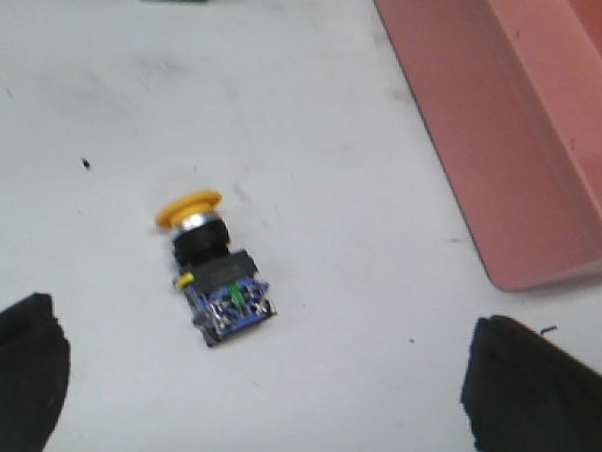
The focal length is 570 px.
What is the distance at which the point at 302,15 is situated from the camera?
42.1cm

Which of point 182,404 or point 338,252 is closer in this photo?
point 182,404

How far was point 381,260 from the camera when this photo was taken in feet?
1.157

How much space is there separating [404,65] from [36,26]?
25.2 centimetres

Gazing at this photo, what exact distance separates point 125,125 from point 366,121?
0.162 meters

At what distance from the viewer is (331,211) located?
35.5 cm

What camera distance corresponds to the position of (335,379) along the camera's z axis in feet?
1.019

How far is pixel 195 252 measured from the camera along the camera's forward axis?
0.936ft

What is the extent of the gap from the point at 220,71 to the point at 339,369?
203 mm

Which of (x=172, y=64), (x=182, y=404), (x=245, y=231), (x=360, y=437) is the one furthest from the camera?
(x=172, y=64)

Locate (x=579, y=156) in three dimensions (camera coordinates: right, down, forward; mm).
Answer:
(216, -54, 456)

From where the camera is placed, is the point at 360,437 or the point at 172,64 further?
the point at 172,64

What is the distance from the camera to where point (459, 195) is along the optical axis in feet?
1.271

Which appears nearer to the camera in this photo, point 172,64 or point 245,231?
point 245,231

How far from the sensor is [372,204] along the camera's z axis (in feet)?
1.209

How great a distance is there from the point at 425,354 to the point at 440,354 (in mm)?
10

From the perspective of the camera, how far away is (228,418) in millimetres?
283

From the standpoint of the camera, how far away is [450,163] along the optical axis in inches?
15.43

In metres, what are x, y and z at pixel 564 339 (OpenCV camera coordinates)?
(0.168, 0.072, 0.375)

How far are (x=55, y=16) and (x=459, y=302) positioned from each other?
0.305m

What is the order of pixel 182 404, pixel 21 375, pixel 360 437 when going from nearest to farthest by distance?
pixel 21 375
pixel 182 404
pixel 360 437

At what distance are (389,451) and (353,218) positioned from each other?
135mm

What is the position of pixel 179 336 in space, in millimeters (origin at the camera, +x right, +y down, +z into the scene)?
(-62, 56, 291)
